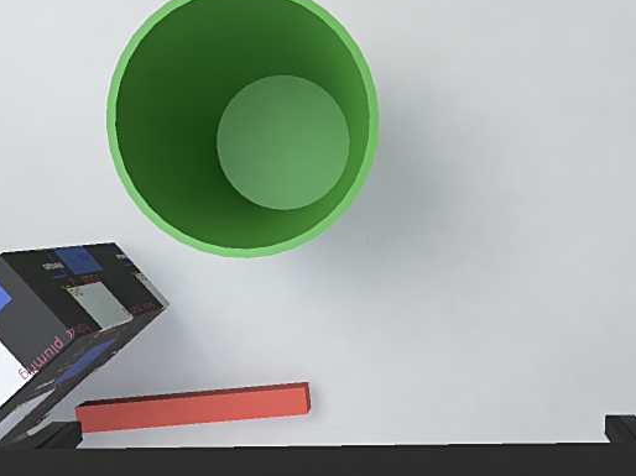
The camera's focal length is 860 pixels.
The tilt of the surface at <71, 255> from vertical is 0 degrees.
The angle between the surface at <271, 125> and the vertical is 90 degrees.
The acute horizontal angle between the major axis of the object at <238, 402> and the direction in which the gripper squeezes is 5 degrees.
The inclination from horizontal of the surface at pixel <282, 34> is 81 degrees.
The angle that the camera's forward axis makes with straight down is 7 degrees.
